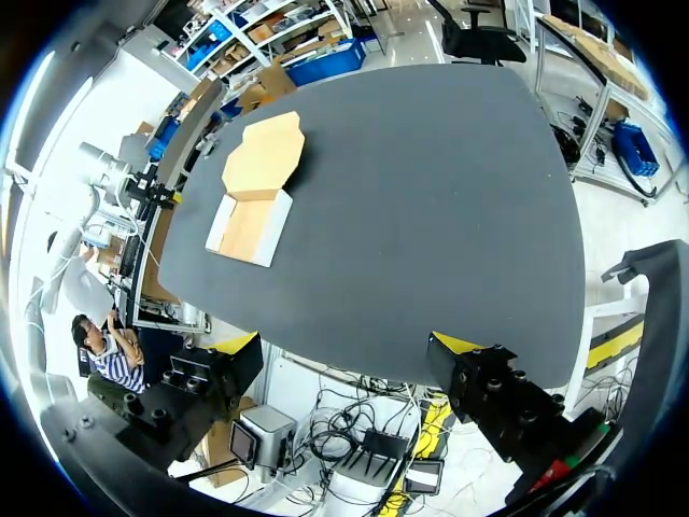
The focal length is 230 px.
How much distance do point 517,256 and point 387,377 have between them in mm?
240

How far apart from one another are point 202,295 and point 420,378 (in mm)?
515

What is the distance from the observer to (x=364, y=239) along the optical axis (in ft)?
1.122

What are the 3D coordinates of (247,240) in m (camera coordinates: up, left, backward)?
(0.039, 0.215, -0.454)

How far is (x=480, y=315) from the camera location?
0.247 m

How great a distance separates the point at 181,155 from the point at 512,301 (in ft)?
7.790

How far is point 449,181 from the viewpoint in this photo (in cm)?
30.8

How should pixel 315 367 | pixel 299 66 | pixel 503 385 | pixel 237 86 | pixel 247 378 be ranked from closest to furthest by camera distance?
pixel 503 385 < pixel 247 378 < pixel 315 367 < pixel 299 66 < pixel 237 86

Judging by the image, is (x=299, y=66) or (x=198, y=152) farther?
(x=198, y=152)

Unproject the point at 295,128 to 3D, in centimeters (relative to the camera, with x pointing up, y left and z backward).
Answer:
(26.6, 10.6, -40.1)

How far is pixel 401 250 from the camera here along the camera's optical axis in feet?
1.031

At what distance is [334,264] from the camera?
1.154ft

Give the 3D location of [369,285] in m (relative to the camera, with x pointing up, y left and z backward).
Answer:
(-0.038, -0.032, -0.319)

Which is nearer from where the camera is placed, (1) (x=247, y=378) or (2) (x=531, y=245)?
(1) (x=247, y=378)

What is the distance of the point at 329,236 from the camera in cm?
36.8

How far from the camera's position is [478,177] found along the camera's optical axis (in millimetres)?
290

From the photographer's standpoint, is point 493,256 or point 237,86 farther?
point 237,86

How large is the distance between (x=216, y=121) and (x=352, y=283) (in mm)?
3277

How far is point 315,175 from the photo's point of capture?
422 millimetres

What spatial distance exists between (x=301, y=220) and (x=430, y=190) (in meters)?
0.228

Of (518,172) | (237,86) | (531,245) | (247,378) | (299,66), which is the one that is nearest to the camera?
(247,378)

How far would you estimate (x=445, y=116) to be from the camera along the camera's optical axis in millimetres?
340

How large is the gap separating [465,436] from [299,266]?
1071 millimetres
